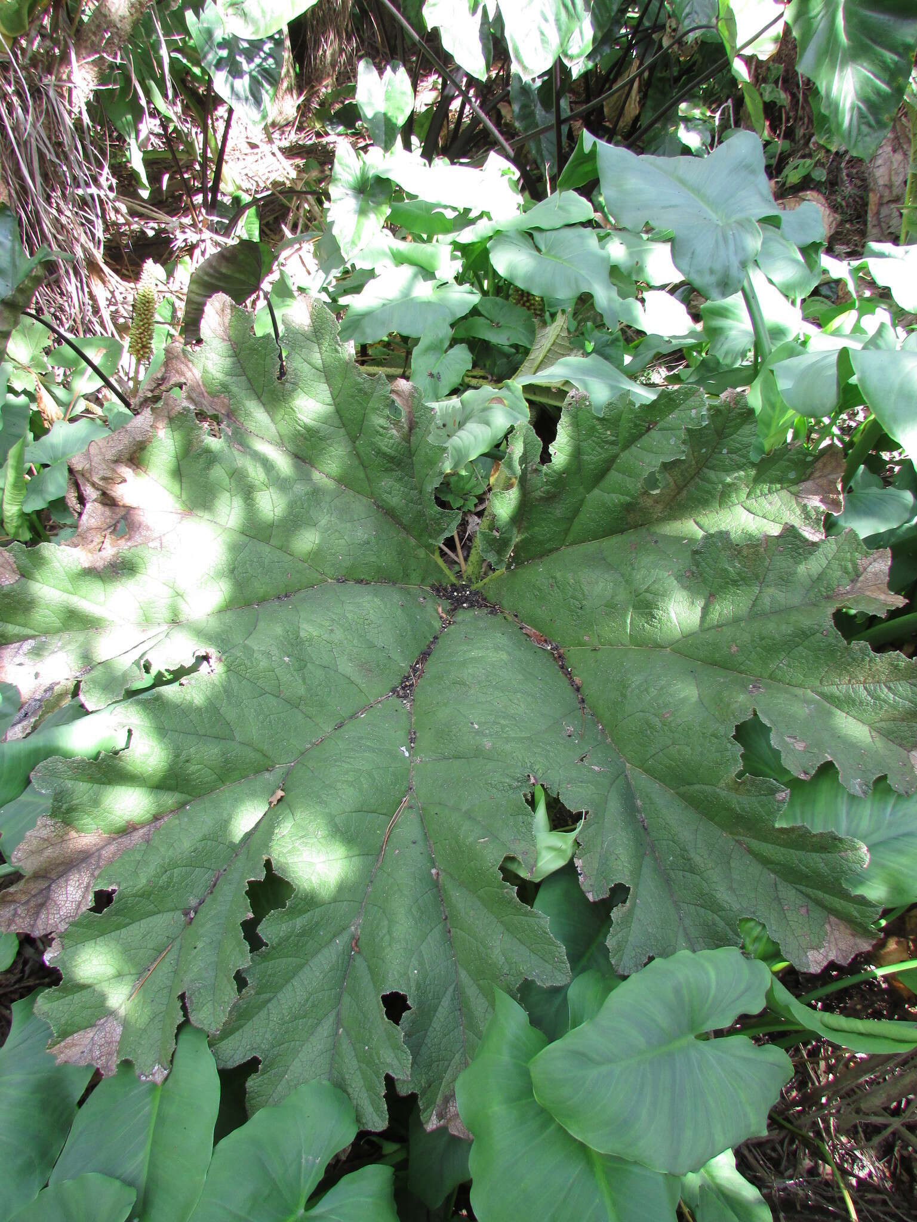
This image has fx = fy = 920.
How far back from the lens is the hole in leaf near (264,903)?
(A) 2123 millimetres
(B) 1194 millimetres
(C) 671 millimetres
(B)
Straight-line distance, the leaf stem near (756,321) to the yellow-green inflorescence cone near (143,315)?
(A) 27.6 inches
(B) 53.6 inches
(B)
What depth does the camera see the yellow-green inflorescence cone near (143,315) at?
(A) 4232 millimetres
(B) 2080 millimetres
(B)
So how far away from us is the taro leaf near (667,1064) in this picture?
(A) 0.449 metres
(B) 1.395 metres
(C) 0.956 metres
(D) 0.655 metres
(C)
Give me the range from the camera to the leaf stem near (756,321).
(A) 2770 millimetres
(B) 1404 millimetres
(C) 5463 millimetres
(B)
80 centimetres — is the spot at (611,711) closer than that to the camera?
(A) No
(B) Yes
(A)
